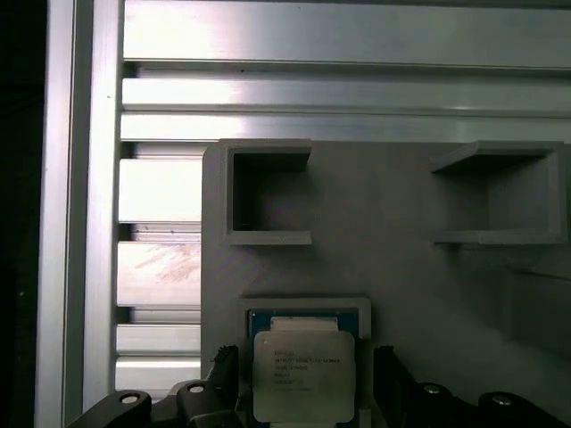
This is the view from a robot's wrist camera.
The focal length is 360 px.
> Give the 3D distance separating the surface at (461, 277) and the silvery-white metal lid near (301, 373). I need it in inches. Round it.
Roughly 3 inches.
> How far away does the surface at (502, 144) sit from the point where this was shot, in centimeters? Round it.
The camera is 13 centimeters from the surface at (502, 144).
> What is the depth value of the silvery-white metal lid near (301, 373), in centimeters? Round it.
15 centimeters, roughly.
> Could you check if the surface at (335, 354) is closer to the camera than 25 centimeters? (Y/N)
Y
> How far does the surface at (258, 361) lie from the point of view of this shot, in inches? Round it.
That's 6 inches.
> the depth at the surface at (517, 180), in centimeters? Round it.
14 centimeters.
